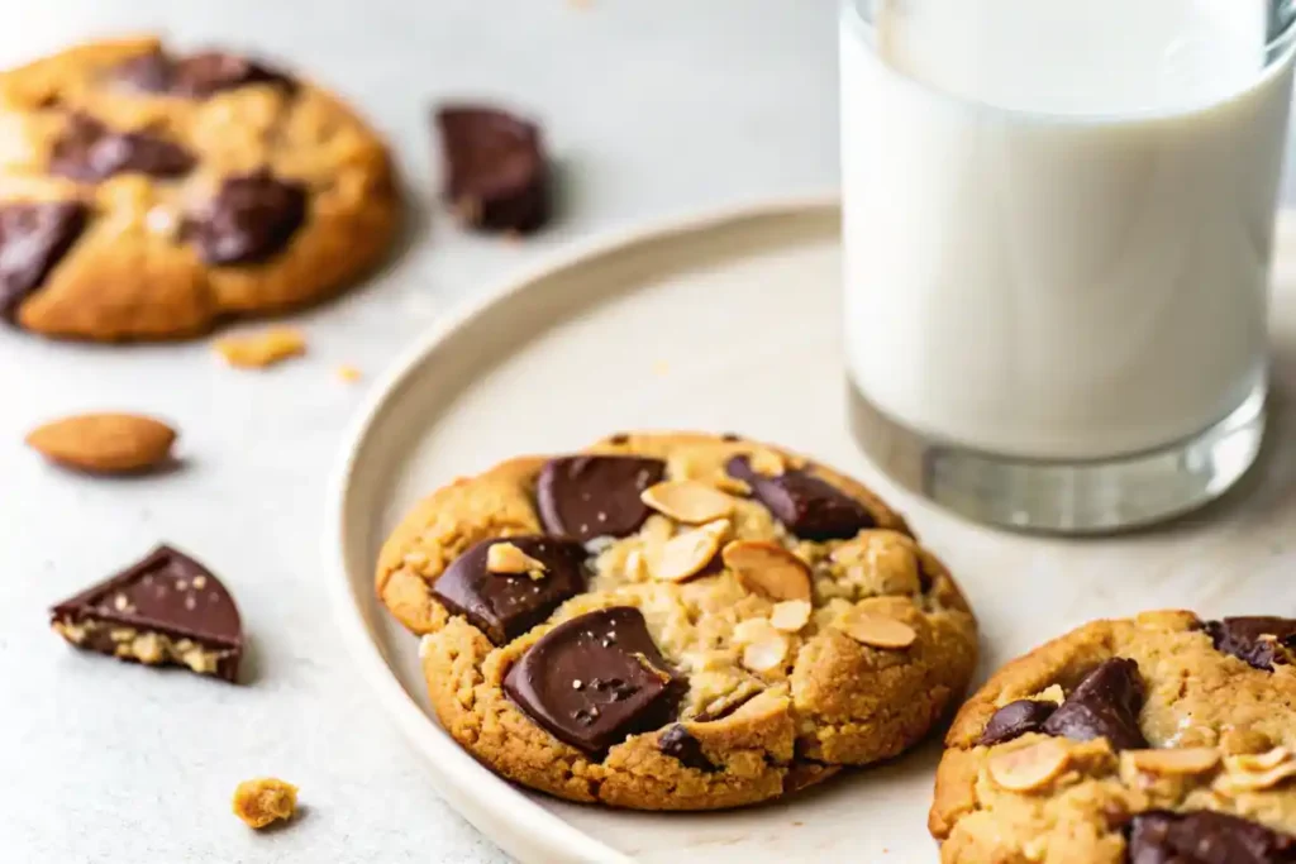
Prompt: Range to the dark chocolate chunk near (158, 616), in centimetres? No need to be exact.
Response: 44

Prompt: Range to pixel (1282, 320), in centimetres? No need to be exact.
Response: 48

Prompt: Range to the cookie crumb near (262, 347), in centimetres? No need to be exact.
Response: 50

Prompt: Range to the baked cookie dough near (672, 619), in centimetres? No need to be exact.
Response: 40

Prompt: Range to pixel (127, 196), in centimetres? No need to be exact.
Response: 51

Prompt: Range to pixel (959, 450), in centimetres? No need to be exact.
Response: 44

